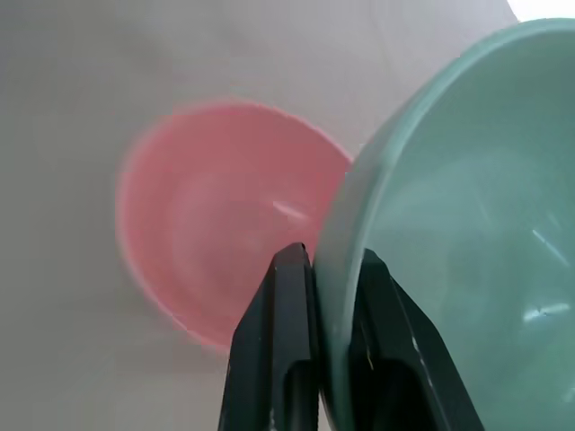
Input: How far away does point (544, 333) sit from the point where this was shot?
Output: about 141 millimeters
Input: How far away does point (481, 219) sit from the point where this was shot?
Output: about 127 millimeters
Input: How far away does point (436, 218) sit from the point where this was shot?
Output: about 119 millimeters
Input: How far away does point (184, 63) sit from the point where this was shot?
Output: about 275 millimeters
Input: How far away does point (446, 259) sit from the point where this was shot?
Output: about 125 millimeters
